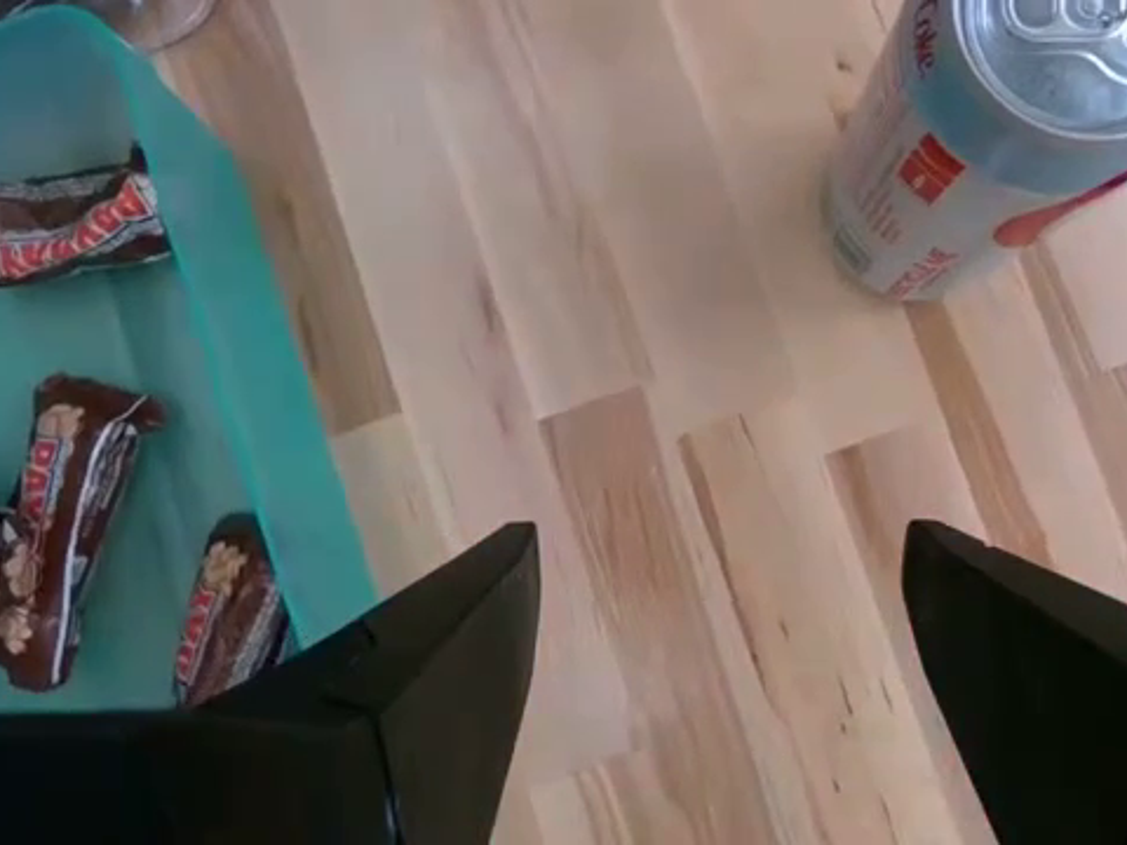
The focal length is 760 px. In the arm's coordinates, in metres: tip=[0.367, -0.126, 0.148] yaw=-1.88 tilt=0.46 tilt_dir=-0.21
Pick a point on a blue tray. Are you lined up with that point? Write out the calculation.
Blue tray: pixel (31, 97)
Going straight down, the gripper lands at: (714, 521)
Gap right in the image ≈ -0.215 m
Gap up in the image ≈ 0.134 m
Image right, in the arm's axes = (cos(yaw), sin(yaw)) = (cos(-1.88), sin(-1.88)) = (-0.304, -0.953)
Image up, in the arm's axes = (-sin(yaw), cos(yaw)) = (0.953, -0.304)
Move = gap right × image right + gap up × image up = -0.215 × (-0.304, -0.953) + 0.134 × (0.953, -0.304) = (0.193, 0.164) m
Target = tip + move = (0.367, -0.126) + (0.193, 0.164) = (0.560, 0.038) m
Length of the move = √(0.193² + 0.164²) = 0.253 m
Lined up (within 0.02 m)? 0.253 ≥ 0.02, so no
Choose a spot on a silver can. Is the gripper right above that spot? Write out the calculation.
Silver can: pixel (1034, 95)
Going straight down, the gripper lands at: (714, 521)
Gap right in the image ≈ 0.059 m
Gap up in the image ≈ 0.084 m
Image right, in the arm's axes = (cos(yaw), sin(yaw)) = (cos(-1.88), sin(-1.88)) = (-0.304, -0.953)
Image up, in the arm's axes = (-sin(yaw), cos(yaw)) = (0.953, -0.304)
Move = gap right × image right + gap up × image up = 0.059 × (-0.304, -0.953) + 0.084 × (0.953, -0.304) = (0.062, -0.082) m
Target = tip + move = (0.367, -0.126) + (0.062, -0.082) = (0.429, -0.208) m
Length of the move = √(0.062² + (-0.082)²) = 0.103 m
Lined up (within 0.02 m)? 0.103 ≥ 0.02, so no
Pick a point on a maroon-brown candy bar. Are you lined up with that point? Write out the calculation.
Maroon-brown candy bar: pixel (38, 231)
Going straight down, the gripper lands at: (714, 521)
Gap right in the image ≈ -0.226 m
Gap up in the image ≈ 0.097 m
Image right, in the arm's axes = (cos(yaw), sin(yaw)) = (cos(-1.88), sin(-1.88)) = (-0.304, -0.953)
Image up, in the arm's axes = (-sin(yaw), cos(yaw)) = (0.953, -0.304)
Move = gap right × image right + gap up × image up = -0.226 × (-0.304, -0.953) + 0.097 × (0.953, -0.304) = (0.161, 0.186) m
Target = tip + move = (0.367, -0.126) + (0.161, 0.186) = (0.528, 0.060) m
Length of the move = √(0.161² + 0.186²) = 0.246 m
Lined up (within 0.02 m)? 0.246 ≥ 0.02, so no
